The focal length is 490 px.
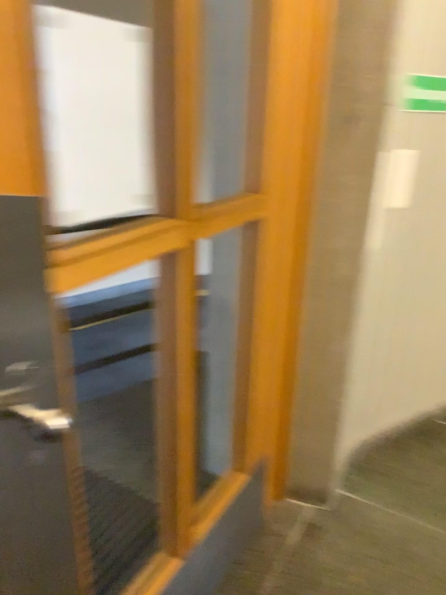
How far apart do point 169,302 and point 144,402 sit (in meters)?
1.63

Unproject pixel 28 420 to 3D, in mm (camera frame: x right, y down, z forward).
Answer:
(-287, 192, 728)

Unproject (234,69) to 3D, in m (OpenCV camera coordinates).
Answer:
(0.04, -0.66, 1.46)

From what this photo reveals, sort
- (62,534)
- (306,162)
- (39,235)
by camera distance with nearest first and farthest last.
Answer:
(39,235) < (62,534) < (306,162)

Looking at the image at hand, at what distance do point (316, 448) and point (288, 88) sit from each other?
125 cm

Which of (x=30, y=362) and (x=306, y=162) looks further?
(x=306, y=162)

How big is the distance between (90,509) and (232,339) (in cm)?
83

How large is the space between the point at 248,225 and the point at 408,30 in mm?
951

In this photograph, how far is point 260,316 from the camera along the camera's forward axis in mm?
1441

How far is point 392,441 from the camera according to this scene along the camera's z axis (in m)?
2.30

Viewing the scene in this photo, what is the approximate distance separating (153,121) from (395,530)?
1.67 m

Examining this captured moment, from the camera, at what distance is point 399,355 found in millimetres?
2240

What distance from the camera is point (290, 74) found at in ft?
4.26

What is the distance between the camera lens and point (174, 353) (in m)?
1.08

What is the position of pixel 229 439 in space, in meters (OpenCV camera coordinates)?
(0.03, 0.57, 1.88)

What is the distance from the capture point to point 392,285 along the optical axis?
2.04 meters

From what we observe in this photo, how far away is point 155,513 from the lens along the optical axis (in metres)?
1.80

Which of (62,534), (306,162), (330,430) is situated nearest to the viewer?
(62,534)

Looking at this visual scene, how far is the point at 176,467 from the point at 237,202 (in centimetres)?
67

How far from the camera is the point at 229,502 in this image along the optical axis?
1.52 meters

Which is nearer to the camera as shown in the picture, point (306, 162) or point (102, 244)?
point (102, 244)

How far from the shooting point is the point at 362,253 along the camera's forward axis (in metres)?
1.77

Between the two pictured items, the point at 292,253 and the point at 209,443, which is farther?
the point at 209,443
